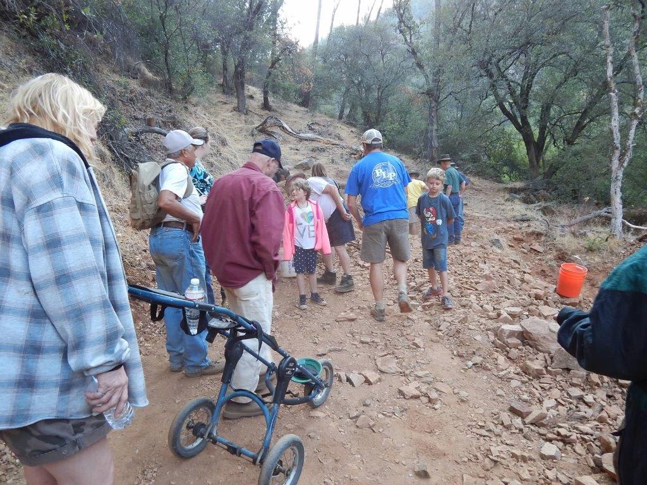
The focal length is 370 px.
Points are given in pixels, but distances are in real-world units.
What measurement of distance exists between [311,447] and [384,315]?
2068mm

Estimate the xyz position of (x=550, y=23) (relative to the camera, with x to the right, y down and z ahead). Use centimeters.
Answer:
(680, -658, 1118)

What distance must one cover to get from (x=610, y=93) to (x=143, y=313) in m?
10.1

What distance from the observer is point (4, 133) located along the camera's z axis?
1.19m

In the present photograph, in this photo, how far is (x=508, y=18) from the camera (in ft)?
39.5

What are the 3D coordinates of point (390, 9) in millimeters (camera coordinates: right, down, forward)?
(3578, -12481, 20000)

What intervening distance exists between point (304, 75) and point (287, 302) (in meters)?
16.6

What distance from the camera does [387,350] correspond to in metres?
3.95

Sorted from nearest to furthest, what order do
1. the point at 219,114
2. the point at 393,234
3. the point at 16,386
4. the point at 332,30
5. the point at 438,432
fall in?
1. the point at 16,386
2. the point at 438,432
3. the point at 393,234
4. the point at 219,114
5. the point at 332,30

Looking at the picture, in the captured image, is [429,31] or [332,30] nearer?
[429,31]

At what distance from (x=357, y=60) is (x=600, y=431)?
66.9 feet

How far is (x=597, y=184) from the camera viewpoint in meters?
11.5

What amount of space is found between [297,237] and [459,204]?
4054 mm

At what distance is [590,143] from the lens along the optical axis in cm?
1185

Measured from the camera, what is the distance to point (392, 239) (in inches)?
172

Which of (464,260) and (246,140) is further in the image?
(246,140)

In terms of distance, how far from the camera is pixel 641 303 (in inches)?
48.4

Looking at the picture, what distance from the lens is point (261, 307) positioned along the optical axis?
2695 mm

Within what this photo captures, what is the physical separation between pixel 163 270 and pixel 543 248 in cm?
753

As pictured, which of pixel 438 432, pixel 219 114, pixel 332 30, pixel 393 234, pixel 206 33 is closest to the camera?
pixel 438 432

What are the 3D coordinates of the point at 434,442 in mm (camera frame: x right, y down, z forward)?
(830, 1495, 2789)

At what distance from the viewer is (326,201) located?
16.8ft

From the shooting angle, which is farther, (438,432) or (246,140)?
(246,140)
